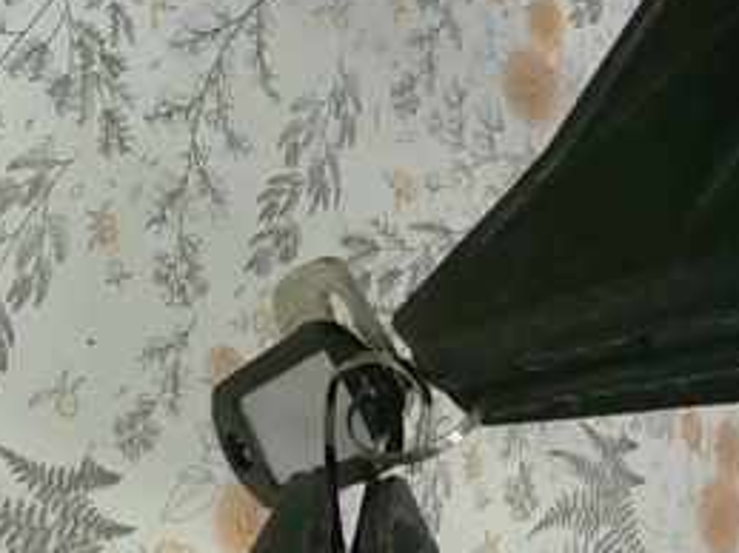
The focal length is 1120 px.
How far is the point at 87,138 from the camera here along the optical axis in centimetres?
39.8

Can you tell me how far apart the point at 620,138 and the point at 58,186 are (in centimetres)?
29.2

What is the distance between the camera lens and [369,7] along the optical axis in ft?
1.632

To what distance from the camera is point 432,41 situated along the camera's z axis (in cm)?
52.1

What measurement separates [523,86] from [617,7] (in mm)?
101

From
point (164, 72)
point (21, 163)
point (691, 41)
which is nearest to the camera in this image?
point (691, 41)

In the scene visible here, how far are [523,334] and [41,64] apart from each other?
30.9cm

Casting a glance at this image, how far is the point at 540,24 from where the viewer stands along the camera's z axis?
0.573m

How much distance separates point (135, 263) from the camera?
0.404 m

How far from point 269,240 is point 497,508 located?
167mm

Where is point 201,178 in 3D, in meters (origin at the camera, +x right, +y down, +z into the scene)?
(-0.064, -0.037, 0.427)

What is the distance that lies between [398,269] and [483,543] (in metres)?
0.129

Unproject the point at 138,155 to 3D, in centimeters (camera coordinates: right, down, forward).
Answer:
(-8.4, -4.4, 41.1)

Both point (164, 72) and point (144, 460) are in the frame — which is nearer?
point (144, 460)

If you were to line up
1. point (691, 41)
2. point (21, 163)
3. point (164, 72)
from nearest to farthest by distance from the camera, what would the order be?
point (691, 41)
point (21, 163)
point (164, 72)

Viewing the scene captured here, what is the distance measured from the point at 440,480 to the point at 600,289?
0.377 metres

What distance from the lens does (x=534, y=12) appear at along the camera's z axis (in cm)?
57.2

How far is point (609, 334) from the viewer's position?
0.386 ft

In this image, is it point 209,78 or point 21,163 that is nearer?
point 21,163

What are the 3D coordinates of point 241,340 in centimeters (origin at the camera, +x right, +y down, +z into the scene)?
(-4.9, 2.5, 42.8)

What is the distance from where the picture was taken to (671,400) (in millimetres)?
122

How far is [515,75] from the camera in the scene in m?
0.556
